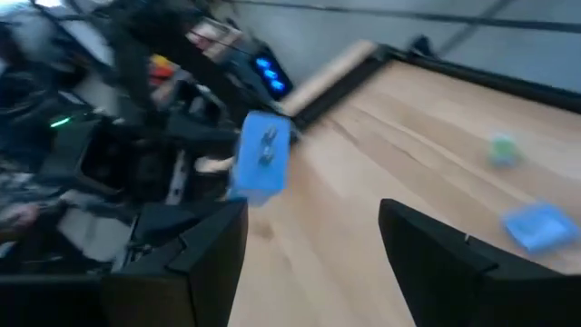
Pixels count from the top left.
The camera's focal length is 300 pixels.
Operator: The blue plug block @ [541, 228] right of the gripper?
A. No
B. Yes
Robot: B. Yes
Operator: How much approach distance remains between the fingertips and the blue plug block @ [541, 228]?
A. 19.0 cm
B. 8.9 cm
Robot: A. 19.0 cm
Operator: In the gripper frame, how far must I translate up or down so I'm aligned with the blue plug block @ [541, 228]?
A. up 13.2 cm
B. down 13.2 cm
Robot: B. down 13.2 cm
